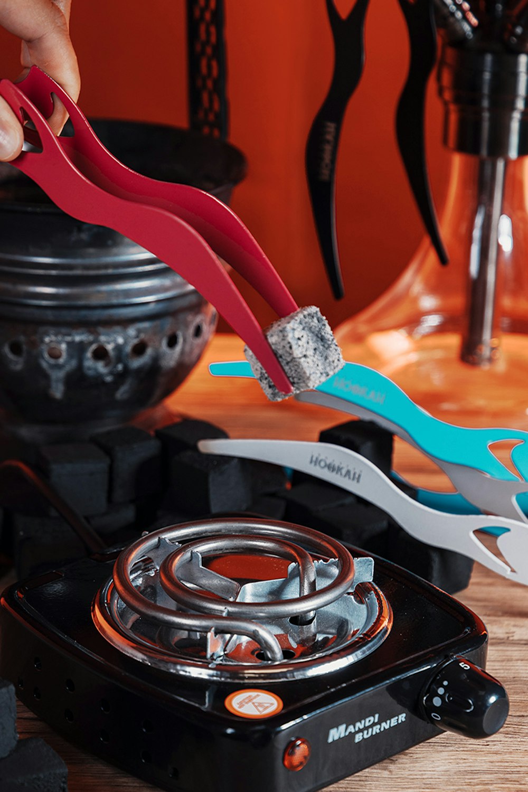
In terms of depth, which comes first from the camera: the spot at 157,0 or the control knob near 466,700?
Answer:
control knob near 466,700
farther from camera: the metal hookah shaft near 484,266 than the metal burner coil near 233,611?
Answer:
yes
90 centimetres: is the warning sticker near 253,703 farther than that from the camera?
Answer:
no
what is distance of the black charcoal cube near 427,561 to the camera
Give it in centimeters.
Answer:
55.6
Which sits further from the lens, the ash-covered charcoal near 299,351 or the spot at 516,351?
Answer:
spot at 516,351
